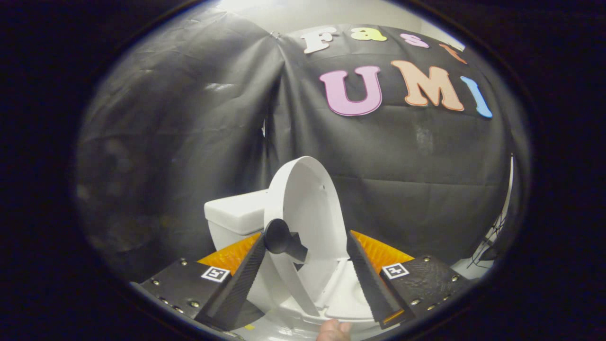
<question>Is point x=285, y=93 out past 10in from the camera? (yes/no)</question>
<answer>Yes</answer>
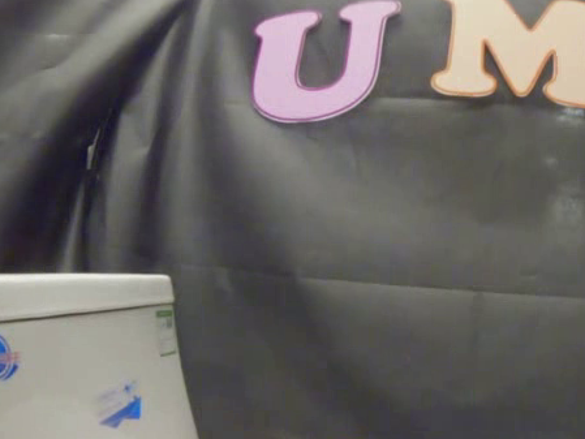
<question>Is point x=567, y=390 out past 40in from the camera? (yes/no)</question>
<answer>No</answer>
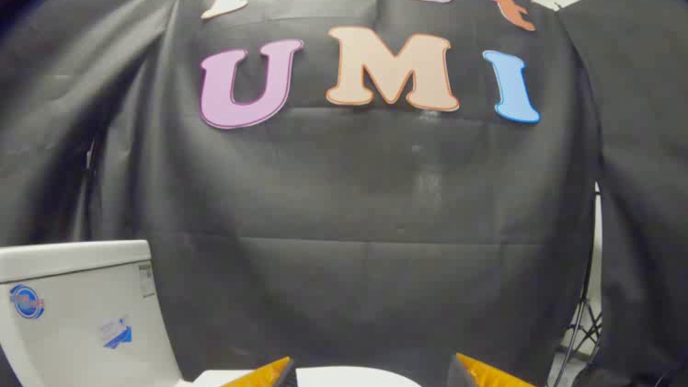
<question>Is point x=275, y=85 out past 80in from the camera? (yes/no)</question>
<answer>No</answer>
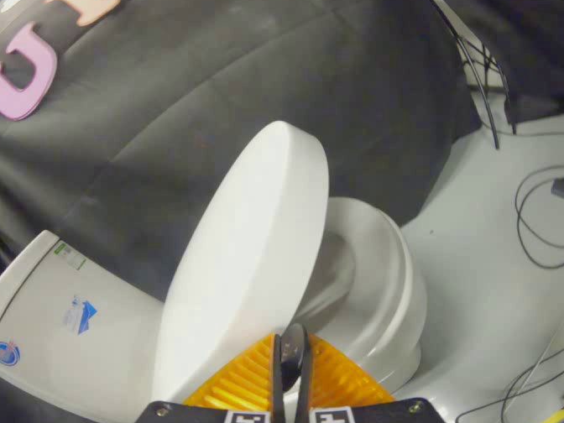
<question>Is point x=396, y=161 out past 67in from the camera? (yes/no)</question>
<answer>No</answer>
